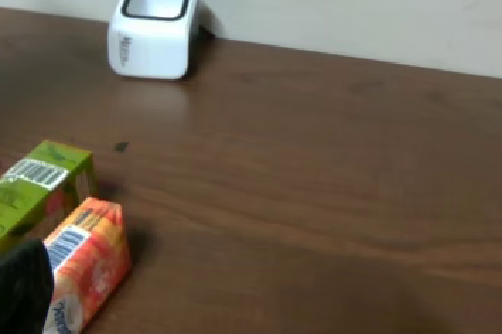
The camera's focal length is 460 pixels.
Query: Exercise: find the lateral displacement from the fingertips to the orange carton at (86, 242). (Unit: cm) Answer in a sentence.
Result: It's 10.0 centimetres to the left.
Query: Exercise: find the lateral displacement from the fingertips to the white scanner at (153, 29). (Unit: cm) Answer in a sentence.
Result: It's 13.2 centimetres to the left.
Query: Distance from the jaw tips to the orange carton at (86, 242) along the approach axis, in cm? Tell me briefly.
Result: 11.7 centimetres more.
Query: Given the gripper's current pointing direction, how far ahead of the fingertips is the white scanner at (153, 29), in cm? Tell me briefly.
Result: 40.5 centimetres ahead.
